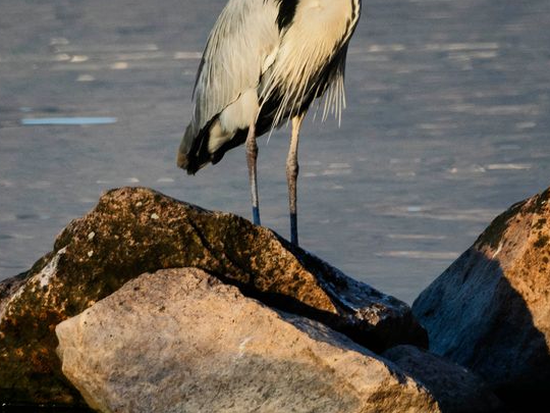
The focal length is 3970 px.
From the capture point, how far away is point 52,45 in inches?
1780

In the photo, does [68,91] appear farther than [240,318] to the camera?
Yes

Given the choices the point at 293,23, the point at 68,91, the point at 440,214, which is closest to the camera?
the point at 293,23

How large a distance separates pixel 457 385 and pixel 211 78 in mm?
6125

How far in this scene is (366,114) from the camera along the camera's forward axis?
35.9 m

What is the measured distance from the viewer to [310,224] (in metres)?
28.2

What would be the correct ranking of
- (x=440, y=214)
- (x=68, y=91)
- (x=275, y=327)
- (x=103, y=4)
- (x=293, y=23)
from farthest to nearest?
(x=103, y=4) → (x=68, y=91) → (x=440, y=214) → (x=293, y=23) → (x=275, y=327)

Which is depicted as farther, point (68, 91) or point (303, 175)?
point (68, 91)

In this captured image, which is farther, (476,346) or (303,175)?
(303,175)

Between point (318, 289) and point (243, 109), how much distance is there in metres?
5.46

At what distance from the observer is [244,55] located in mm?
23384

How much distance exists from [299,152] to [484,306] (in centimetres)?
1376

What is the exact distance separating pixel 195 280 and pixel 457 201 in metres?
11.5

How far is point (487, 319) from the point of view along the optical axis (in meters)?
19.5

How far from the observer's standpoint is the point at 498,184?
30.0m

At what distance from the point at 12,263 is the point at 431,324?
6296mm

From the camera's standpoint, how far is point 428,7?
156ft

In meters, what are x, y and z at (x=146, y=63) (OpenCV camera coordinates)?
(-1.36, -1.50, 41.76)

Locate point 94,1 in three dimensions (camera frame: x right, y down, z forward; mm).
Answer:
(-2301, -2605, 50492)

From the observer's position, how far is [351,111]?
119ft

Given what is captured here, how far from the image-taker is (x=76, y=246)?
18.5 meters

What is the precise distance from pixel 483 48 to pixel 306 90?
18.3 metres

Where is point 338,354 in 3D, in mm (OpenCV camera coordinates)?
(269, 624, 16790)
